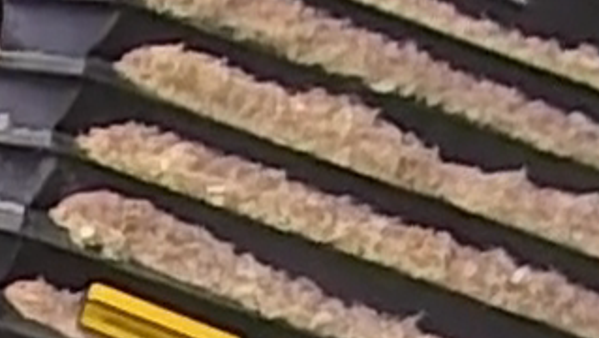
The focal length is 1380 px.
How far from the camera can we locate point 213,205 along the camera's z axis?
0.580m

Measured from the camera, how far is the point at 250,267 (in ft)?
1.867

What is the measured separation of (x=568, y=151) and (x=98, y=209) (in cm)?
21.3

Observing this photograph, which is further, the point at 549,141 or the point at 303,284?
the point at 549,141

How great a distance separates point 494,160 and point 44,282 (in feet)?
0.684

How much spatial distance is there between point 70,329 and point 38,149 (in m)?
0.085

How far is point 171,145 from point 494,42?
0.170 m

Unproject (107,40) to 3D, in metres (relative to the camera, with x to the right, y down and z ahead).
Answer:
(-0.087, -0.058, 0.622)

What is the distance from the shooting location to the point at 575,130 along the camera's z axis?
2.096 feet

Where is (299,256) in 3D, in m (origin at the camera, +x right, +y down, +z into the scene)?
(0.000, 0.036, 0.577)

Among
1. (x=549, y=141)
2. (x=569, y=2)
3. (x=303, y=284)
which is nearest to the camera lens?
(x=303, y=284)

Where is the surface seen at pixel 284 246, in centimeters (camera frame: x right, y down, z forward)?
(-0.6, 3.3, 57.9)

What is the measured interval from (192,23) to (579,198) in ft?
0.614

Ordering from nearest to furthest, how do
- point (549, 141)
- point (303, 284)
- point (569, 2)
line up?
point (303, 284) → point (549, 141) → point (569, 2)

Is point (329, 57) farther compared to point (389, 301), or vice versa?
point (329, 57)

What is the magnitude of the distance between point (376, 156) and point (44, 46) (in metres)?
0.163

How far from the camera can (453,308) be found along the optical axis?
581mm

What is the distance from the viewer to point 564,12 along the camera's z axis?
0.689 metres

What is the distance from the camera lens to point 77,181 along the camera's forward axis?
0.567 metres

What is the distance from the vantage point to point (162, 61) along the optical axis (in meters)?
0.619

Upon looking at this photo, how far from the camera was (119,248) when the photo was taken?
1.851 feet

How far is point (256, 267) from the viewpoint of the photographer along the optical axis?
1.866 ft

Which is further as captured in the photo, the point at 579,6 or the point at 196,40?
the point at 579,6
